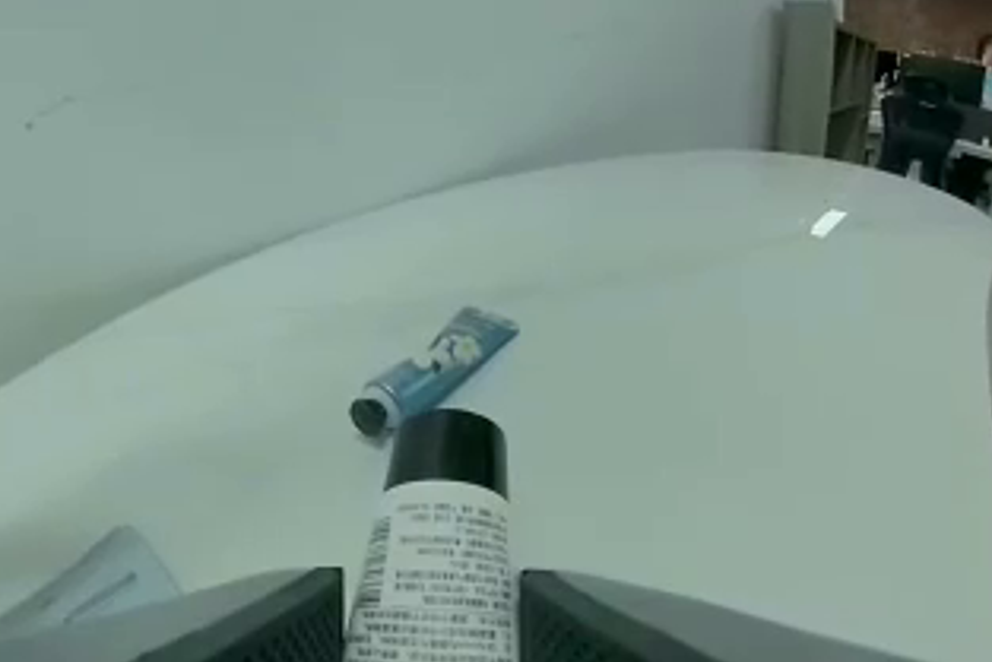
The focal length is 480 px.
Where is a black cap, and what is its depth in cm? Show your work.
Position in the image: (448, 445)
Endpoints: (393, 445), (504, 455)
Apparent size = √((504 − 393)² + (455 − 445)²) = 111 px
Actual size ≈ 2.8 cm
Depth = focal length × actual size ÷ apparent size = 480 × 2.8 ÷ 111 = 12.1 cm
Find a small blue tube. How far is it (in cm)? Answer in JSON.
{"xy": [419, 384], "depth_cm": 21.9}
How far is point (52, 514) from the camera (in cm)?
18.6
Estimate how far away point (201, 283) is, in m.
0.405
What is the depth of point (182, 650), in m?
0.057
